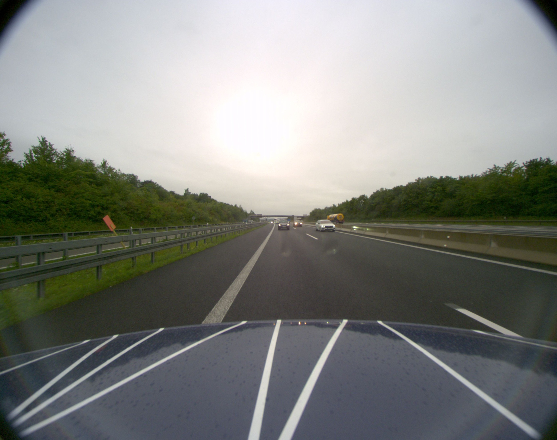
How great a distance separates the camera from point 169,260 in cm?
894

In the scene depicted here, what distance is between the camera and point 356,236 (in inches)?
671

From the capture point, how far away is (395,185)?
67440 millimetres

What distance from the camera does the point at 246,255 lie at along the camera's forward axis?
9709 millimetres

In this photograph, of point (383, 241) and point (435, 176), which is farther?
point (435, 176)

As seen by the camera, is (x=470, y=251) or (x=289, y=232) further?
(x=289, y=232)

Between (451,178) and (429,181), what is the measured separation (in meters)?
4.68

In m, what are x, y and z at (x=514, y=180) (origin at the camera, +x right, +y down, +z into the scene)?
(43.63, -7.79, 36.39)

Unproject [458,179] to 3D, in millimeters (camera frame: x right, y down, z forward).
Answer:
(44503, -10687, 48806)

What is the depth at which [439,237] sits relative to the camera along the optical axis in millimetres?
9643

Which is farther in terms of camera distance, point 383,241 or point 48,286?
point 383,241

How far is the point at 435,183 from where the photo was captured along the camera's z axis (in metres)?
52.4

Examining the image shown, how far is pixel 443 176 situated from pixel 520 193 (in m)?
17.6

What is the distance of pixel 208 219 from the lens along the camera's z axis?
61344 mm

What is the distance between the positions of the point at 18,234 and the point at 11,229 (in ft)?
2.27

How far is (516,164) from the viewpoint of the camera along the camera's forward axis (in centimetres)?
3885

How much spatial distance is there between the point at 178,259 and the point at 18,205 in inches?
768

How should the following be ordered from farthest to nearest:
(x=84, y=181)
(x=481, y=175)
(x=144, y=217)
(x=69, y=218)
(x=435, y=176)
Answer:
(x=435, y=176) > (x=481, y=175) > (x=144, y=217) > (x=84, y=181) > (x=69, y=218)

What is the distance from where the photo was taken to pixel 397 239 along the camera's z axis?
1292 centimetres

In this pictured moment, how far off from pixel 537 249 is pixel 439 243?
358cm

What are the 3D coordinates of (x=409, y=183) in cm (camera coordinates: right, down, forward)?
(4187, -1242, 6330)

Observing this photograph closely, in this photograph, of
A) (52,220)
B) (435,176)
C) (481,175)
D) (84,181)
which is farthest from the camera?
(435,176)

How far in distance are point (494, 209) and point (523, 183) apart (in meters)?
6.50
